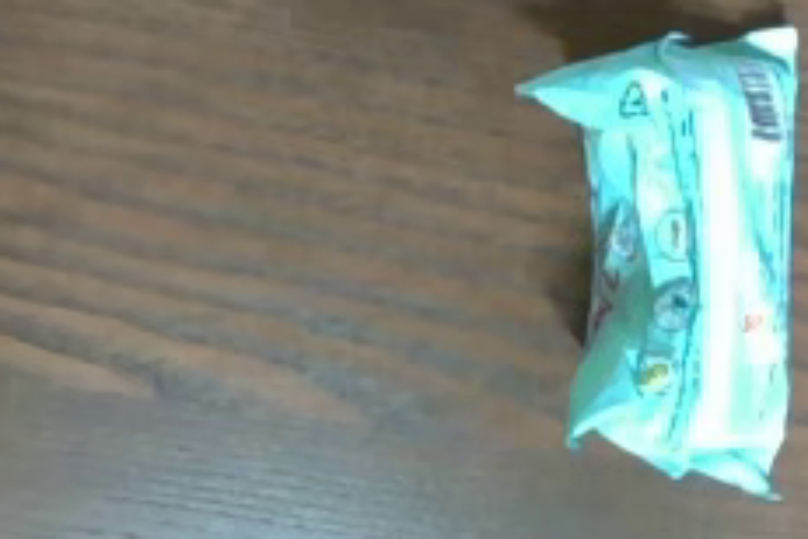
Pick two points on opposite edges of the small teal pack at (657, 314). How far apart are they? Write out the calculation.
True size ≈ 10.5 cm
Edges: (657, 43), (657, 463)
Apparent size = 463 - 43 = 420 px
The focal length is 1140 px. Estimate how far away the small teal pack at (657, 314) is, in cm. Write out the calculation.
Distance from the camera = focal length * true size / apparent size = 1140 * 10.5 / 420 = 28.5 cm
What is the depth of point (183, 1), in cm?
31.8
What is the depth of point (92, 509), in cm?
30.9
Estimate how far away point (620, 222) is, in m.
0.30
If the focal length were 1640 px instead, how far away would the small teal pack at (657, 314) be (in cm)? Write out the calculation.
Distance from the camera = focal length * true size / apparent size = 1640 * 10.5 / 420 = 41.0 cm
